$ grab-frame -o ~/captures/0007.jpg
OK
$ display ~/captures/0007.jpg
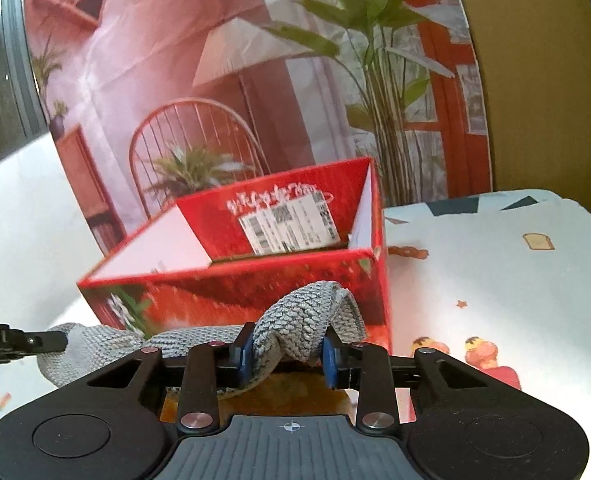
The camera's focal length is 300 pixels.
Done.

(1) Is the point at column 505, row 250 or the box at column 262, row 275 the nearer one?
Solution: The box at column 262, row 275.
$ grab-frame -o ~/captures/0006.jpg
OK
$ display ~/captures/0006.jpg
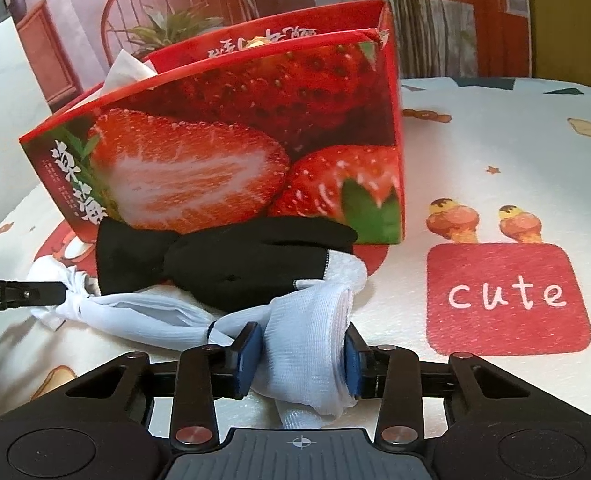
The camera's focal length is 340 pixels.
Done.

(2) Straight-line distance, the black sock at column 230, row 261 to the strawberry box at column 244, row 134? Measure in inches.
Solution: 2.8 inches.
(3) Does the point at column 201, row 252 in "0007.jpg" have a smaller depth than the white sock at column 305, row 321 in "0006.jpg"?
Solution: No.
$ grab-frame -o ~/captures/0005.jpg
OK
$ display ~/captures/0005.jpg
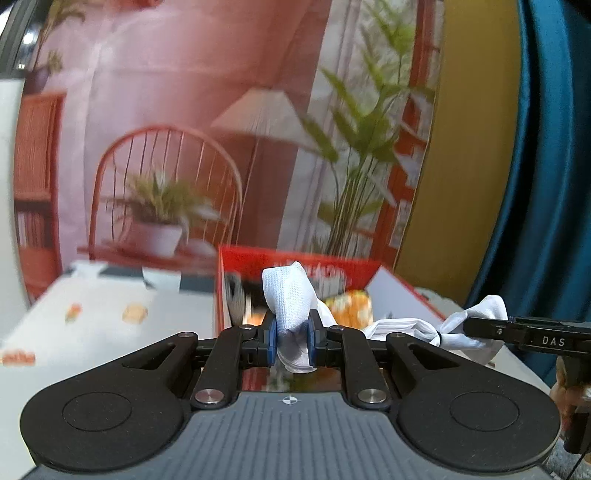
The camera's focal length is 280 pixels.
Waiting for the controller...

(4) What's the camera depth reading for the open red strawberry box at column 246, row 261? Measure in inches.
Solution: 17.0 inches.
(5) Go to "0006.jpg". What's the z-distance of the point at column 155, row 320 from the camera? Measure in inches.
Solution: 6.8 inches.
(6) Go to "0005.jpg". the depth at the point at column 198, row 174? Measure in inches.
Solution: 24.4 inches.
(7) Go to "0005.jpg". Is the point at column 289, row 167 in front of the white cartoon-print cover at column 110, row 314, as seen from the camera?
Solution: No.
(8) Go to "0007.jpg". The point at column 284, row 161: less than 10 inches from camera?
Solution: No.
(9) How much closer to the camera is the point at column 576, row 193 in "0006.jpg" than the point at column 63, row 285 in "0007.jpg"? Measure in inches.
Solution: 33.0 inches.
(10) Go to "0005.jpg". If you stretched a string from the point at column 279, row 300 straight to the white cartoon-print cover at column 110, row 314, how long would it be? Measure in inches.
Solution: 15.0 inches.
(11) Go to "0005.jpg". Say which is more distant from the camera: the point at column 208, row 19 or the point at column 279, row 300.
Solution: The point at column 208, row 19.
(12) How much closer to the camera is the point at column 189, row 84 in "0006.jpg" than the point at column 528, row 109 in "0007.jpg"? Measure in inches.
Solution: 11.2 inches.
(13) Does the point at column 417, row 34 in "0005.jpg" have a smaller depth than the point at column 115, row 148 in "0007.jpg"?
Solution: Yes.
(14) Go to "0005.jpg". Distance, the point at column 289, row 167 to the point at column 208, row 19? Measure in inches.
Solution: 17.3 inches.
